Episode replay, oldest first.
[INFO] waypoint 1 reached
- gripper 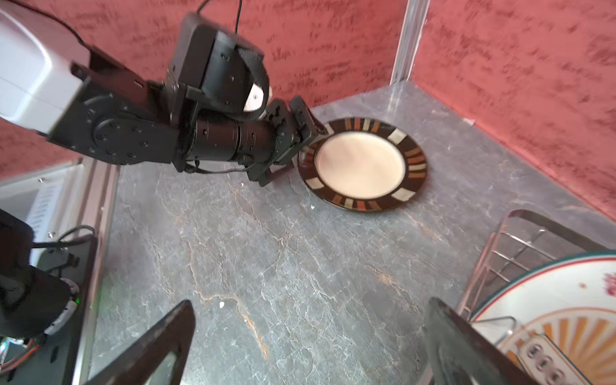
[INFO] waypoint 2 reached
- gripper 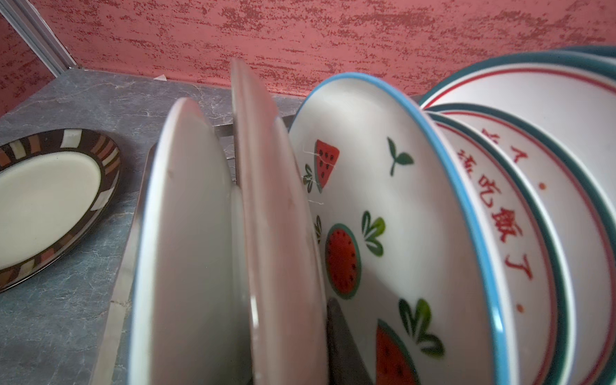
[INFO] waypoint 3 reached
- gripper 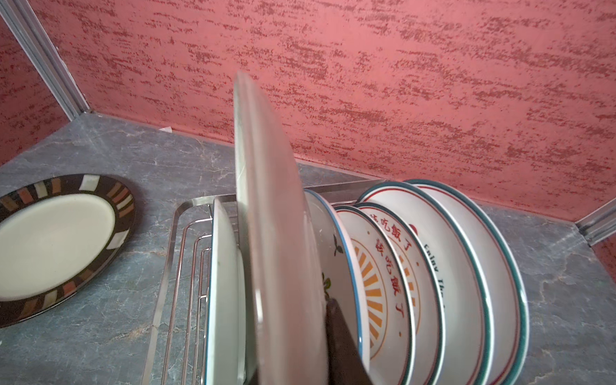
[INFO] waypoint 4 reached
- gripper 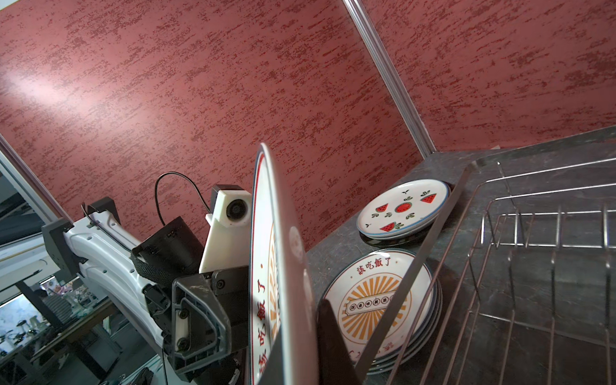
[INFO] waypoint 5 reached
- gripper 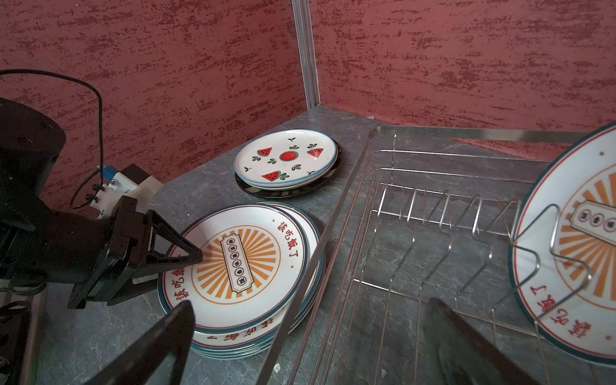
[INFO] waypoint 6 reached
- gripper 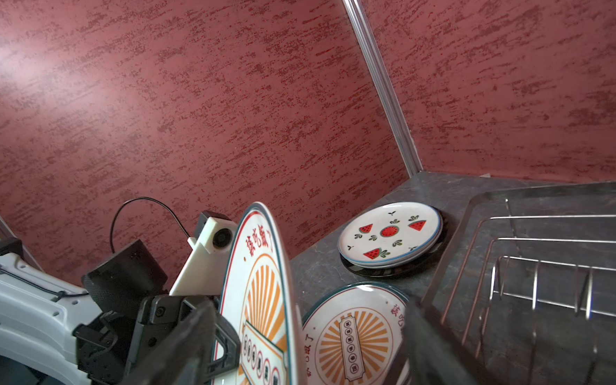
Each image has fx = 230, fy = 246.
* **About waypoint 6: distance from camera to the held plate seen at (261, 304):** 5.9 in
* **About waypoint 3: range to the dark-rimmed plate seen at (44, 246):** 13.1 in
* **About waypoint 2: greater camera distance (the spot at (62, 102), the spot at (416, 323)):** the spot at (62, 102)
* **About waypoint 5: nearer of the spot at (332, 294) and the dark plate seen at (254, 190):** the spot at (332, 294)
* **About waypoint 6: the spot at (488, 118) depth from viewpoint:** 20.1 in
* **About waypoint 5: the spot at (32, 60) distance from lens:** 15.0 in
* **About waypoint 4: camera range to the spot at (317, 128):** 29.4 in
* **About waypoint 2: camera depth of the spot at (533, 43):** 12.3 in
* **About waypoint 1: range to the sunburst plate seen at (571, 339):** 7.0 in
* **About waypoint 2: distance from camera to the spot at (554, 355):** 3.6 in
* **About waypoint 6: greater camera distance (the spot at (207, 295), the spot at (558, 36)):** the spot at (558, 36)
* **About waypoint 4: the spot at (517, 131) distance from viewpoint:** 21.2 in
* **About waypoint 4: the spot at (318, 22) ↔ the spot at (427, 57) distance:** 13.4 in
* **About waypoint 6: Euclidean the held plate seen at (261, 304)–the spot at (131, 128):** 24.3 in
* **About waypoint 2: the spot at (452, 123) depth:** 4.9 in
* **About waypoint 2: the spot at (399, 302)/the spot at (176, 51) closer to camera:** the spot at (399, 302)
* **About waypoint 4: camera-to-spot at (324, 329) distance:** 3.0 in
